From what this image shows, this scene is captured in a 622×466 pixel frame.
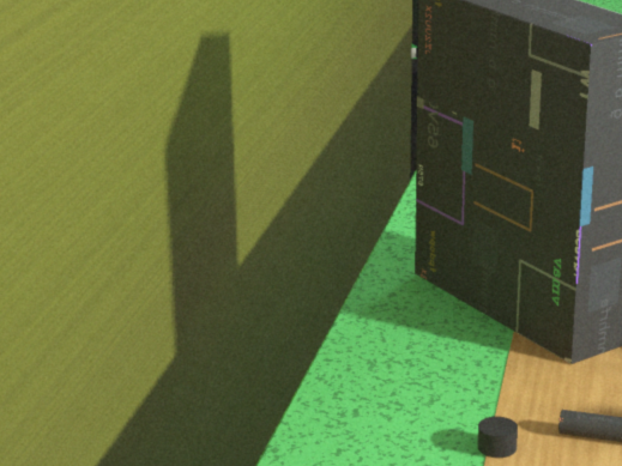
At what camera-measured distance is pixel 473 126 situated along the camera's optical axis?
101.2 centimetres

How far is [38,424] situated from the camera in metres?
0.912

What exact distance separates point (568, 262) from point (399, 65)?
951 mm

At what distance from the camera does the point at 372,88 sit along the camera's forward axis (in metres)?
1.741

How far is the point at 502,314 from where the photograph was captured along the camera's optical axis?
103.2 cm

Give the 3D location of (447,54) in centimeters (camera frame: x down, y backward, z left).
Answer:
(-11.6, -101.8, -8.9)

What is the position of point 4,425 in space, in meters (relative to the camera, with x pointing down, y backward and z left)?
(0.106, -0.866, 0.168)

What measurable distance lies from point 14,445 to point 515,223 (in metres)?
0.341

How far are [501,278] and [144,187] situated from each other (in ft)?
0.803

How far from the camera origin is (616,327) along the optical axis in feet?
3.263

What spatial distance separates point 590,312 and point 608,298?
0.051 ft

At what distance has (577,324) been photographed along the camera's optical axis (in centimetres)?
97.3

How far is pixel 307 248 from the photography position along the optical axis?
4.962ft

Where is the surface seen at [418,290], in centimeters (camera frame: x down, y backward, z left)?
(4.0, -108.8, -7.5)

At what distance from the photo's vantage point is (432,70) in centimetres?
103.7

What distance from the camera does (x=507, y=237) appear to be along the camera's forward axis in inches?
39.70
